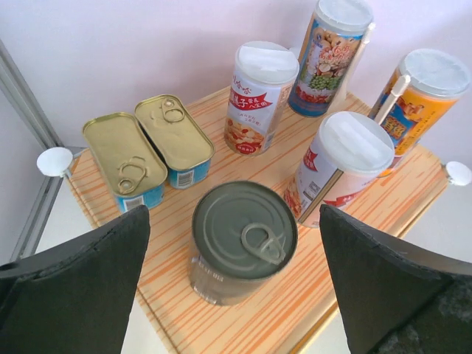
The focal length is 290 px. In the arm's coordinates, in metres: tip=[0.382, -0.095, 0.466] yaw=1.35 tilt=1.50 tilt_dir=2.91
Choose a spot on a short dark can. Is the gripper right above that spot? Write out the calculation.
Short dark can: pixel (245, 232)
Where the gripper would land: (225, 249)
Offset right in the picture ≈ 0.013 m
Offset up in the picture ≈ 0.012 m
Picture right, in the arm's axes = (cos(yaw), sin(yaw)) = (cos(1.35), sin(1.35)) = (0.219, 0.976)
Picture up, in the arm's axes = (-sin(yaw), cos(yaw)) = (-0.976, 0.219)
Move = offset right * picture right + offset up * picture up = 0.013 * (0.219, 0.976) + 0.012 * (-0.976, 0.219) = (-0.009, 0.015) m
Target = tip + move = (0.382, -0.095) + (-0.009, 0.015) = (0.373, -0.080) m
Distance to move = sqrt((-0.009)^2 + 0.015^2) = 0.017 m
Lined up (within 0.02 m)? 0.017 < 0.02, so yes
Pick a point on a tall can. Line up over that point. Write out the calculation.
Tall can: pixel (266, 66)
Where the gripper would land: (225, 249)
Offset right in the picture ≈ 0.034 m
Offset up in the picture ≈ 0.180 m
Picture right, in the arm's axes = (cos(yaw), sin(yaw)) = (cos(1.35), sin(1.35)) = (0.219, 0.976)
Picture up, in the arm's axes = (-sin(yaw), cos(yaw)) = (-0.976, 0.219)
Move = offset right * picture right + offset up * picture up = 0.034 * (0.219, 0.976) + 0.180 * (-0.976, 0.219) = (-0.168, 0.073) m
Target = tip + move = (0.382, -0.095) + (-0.168, 0.073) = (0.214, -0.022) m
Distance to move = sqrt((-0.168)^2 + 0.073^2) = 0.183 m
Lined up to begin with (within 0.02 m)? 0.183 >= 0.02, so no
